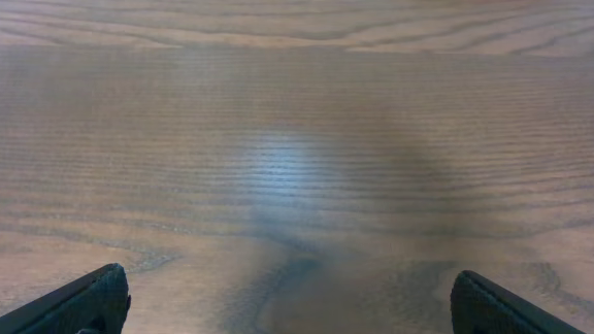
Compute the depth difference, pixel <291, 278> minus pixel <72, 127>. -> I'd say -1.9 inches.
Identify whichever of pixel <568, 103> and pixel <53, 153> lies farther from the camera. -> The farther one is pixel <568, 103>.
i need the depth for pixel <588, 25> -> Maybe 12.4 inches.
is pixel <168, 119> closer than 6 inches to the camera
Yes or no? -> No
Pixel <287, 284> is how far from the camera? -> I'd estimate 7.2 inches.
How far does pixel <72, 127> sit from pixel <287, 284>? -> Close to 7.4 inches.
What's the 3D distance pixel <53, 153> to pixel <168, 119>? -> About 3.1 inches, straight-line.
